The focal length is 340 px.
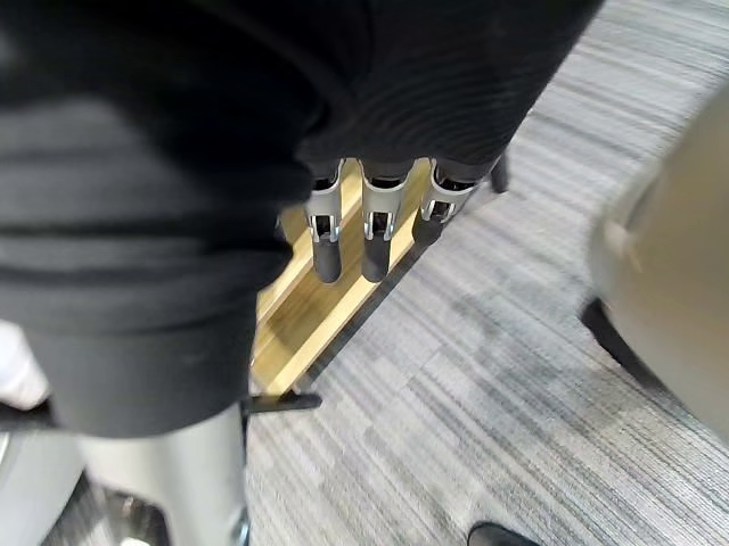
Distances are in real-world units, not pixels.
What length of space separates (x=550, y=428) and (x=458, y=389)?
0.439 feet

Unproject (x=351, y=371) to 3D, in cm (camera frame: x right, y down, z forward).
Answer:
(-0.6, 16.0, 63.7)

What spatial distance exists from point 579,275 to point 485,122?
1.788ft

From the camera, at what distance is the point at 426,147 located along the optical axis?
0.263ft

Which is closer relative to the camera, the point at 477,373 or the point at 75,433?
the point at 75,433

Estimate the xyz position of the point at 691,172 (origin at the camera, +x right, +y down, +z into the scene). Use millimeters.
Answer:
(119, -40, 118)

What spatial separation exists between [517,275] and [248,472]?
62.4 centimetres

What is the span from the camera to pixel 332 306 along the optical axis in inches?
22.52

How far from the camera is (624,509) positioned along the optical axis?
428 millimetres

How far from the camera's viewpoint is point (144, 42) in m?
0.03

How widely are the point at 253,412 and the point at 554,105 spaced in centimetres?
71.5

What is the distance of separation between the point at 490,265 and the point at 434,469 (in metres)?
0.34

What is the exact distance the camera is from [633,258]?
15.3cm

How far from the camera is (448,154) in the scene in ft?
0.28

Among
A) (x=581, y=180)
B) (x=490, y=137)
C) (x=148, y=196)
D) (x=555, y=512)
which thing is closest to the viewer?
(x=148, y=196)

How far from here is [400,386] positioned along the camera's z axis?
0.59 m

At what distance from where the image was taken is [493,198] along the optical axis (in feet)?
1.98

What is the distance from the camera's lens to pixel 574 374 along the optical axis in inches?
19.25

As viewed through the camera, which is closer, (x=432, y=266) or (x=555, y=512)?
(x=555, y=512)

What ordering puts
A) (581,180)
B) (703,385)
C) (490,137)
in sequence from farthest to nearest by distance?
1. (581,180)
2. (703,385)
3. (490,137)

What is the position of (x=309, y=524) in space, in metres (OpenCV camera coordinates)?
(-0.079, 0.421, 0.599)

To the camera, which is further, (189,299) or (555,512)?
(555,512)

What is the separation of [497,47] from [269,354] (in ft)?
1.95
